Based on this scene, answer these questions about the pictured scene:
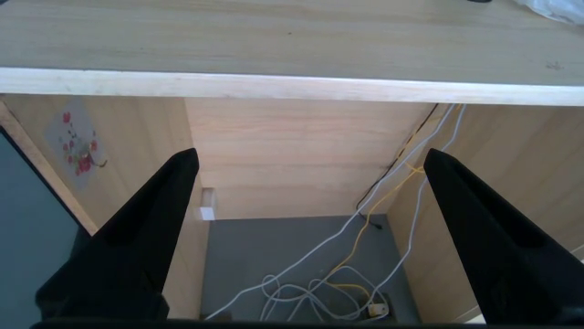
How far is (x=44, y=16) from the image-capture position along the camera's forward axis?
0.711 ft

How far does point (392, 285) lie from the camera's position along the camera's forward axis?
1153mm

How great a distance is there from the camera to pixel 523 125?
693 mm

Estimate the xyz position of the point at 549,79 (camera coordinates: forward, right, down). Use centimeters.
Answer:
(20.6, 16.8, -6.0)

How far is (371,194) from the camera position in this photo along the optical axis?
3.948 ft

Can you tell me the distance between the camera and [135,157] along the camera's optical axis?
465 mm

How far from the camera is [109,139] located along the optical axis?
383 millimetres

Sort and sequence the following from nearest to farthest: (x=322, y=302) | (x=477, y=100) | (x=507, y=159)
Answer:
1. (x=477, y=100)
2. (x=507, y=159)
3. (x=322, y=302)

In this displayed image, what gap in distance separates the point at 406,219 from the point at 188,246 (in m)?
0.782

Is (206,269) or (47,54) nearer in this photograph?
(47,54)

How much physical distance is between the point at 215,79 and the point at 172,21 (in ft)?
0.323

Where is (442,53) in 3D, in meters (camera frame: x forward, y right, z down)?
(0.229, 0.109, -0.087)

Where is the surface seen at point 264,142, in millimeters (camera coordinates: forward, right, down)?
(942, -93, -88)

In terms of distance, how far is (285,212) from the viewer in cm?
124.4

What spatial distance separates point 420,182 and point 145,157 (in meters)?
0.889

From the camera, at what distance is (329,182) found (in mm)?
1133

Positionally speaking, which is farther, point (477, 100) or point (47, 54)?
point (477, 100)

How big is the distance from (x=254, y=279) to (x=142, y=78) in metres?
1.052

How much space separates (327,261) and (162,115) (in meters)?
0.825

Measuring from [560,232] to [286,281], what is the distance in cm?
80.2

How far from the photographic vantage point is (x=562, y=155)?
0.613 metres

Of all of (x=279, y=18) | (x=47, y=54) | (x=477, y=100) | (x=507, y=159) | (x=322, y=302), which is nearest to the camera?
(x=47, y=54)

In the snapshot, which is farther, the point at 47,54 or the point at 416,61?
the point at 416,61
